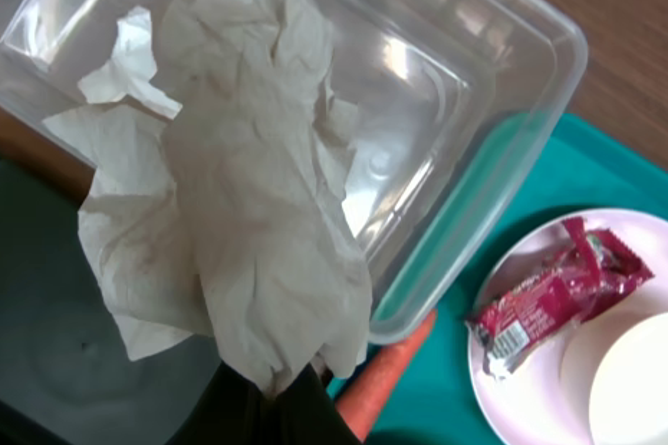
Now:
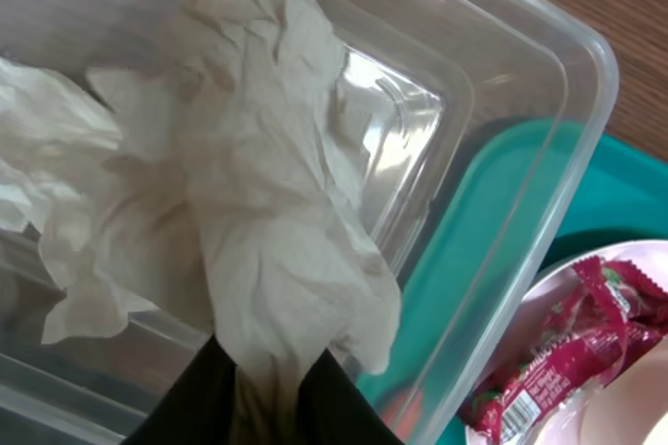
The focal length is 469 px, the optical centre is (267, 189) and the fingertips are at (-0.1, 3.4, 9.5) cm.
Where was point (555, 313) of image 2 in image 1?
[546, 261]
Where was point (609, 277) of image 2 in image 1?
[591, 240]
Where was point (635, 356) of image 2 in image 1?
[606, 304]
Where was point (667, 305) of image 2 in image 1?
[634, 264]
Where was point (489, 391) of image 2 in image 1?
[490, 297]
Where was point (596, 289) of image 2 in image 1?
[580, 244]
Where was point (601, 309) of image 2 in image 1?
[582, 262]
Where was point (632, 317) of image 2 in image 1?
[606, 272]
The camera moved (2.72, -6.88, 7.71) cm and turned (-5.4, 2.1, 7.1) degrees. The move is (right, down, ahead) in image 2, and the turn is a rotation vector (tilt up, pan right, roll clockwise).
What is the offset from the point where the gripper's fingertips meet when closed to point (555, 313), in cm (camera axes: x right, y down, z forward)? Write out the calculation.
Same point in image 1: (546, 261)
Lens distortion: small
Without the rotation = (546, 261) rotated by (5.4, -2.1, -7.1) degrees = (525, 182)
Disparity in y = 182 - 313 = -131 px
Pixels from centre = 182 - 189 = -7 px
Depth = (focal length * move down - pixels from centre * move ahead) / disparity = (469 * (-6.88) - (-7) * 7.71) / (-131) = (-3226.72 - (-53.97)) / (-131) = -3172.75 / (-131) = 24.2 cm
Right of the camera ≈ 15.0 cm
Down from the camera ≈ 6.5 cm
Offset = (right, down, depth) - fingertips = (15.0, 6.5, 24.2) - (-0.1, 3.4, 9.5) = (15.1, 3.1, 14.7) cm
Between the fingers? no
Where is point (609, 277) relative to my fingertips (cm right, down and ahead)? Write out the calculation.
Same point in image 1: (591, 240)
Lens distortion: small
Without the rotation = (591, 240) rotated by (5.4, -2.1, -7.1) degrees = (567, 157)
Disparity in y = 157 - 277 = -120 px
Pixels from centre = 157 - 189 = -32 px
Depth = (focal length * move down - pixels from centre * move ahead) / disparity = (469 * (-6.88) - (-32) * 7.71) / (-120) = (-3226.72 - (-246.72)) / (-120) = -2980 / (-120) = 24.8 cm
Right of the camera ≈ 18.4 cm
Down from the camera ≈ 4.7 cm
Offset = (right, down, depth) - fingertips = (18.4, 4.7, 24.8) - (-0.1, 3.4, 9.5) = (18.5, 1.3, 15.3) cm
Between the fingers? no
